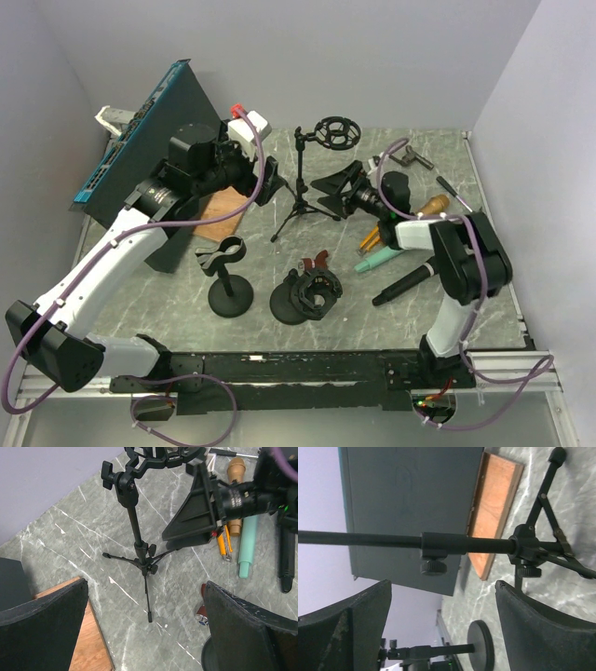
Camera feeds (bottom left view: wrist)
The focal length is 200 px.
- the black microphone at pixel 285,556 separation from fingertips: 440 millimeters
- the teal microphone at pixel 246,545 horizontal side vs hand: Right
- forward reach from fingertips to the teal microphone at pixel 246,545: 248 millimeters
